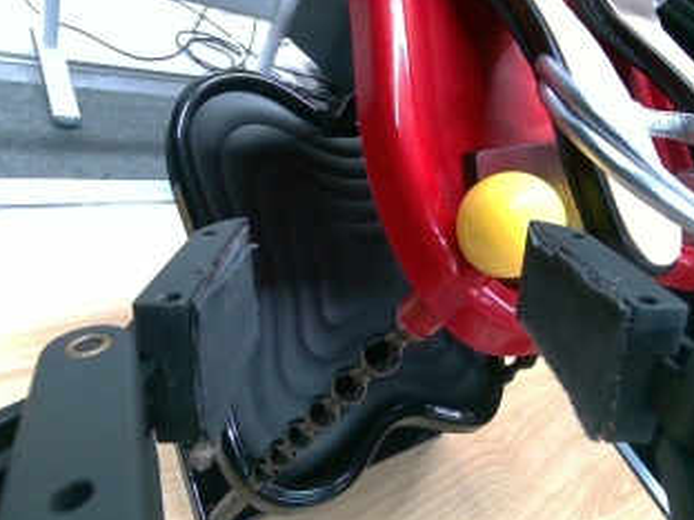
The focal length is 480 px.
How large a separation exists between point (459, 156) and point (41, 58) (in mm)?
1733

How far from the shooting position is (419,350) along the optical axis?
0.418 meters

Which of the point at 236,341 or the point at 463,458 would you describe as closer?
the point at 236,341

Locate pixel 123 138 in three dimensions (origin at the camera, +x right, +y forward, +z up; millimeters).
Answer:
(-677, 1477, 368)

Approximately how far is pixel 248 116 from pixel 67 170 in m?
1.187

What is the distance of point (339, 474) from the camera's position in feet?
1.050

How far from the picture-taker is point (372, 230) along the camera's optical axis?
40.6cm

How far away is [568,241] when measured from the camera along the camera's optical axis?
0.301ft

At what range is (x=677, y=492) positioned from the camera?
0.209 ft

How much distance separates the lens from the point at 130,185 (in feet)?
4.470

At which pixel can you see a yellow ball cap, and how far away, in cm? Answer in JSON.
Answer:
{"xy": [506, 223], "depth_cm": 13.4}

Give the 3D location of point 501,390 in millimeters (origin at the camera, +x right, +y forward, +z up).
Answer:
(140, 433, -118)

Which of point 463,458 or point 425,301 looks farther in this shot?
point 463,458

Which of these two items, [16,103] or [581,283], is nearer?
[581,283]

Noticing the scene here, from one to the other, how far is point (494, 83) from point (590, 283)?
149mm

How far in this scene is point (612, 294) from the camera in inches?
2.92

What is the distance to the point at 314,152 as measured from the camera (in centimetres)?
38.0

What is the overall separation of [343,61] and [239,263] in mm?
2165
